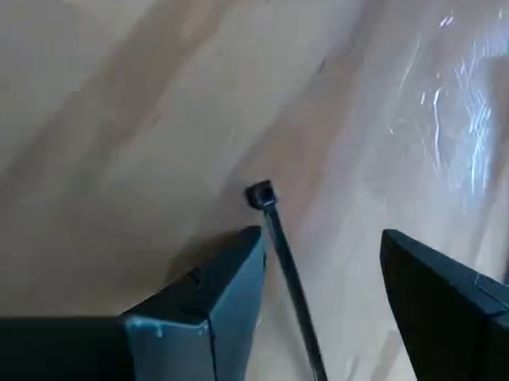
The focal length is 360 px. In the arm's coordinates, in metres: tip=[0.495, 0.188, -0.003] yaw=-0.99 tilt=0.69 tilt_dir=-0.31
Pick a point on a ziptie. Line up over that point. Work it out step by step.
Ziptie: pixel (283, 255)
Where the gripper would land: (315, 242)
Error right in the picture ≈ -0.013 m
Error up in the picture ≈ -0.002 m
Picture right, in the arm's axes = (cos(yaw), sin(yaw)) = (cos(-0.99), sin(-0.99)) = (0.549, -0.836)
Picture up, in the arm's axes = (-sin(yaw), cos(yaw)) = (0.836, 0.549)
Move = error right * picture right + error up * picture up = -0.013 * (0.549, -0.836) + (-0.002) * (0.836, 0.549) = (-0.009, 0.010) m
Target = tip + move = (0.495, 0.188) + (-0.009, 0.010) = (0.486, 0.198) m
Distance to move = sqrt((-0.009)^2 + 0.010^2) = 0.013 m
Lined up already (within 0.02 m)? 0.013 < 0.02, so yes
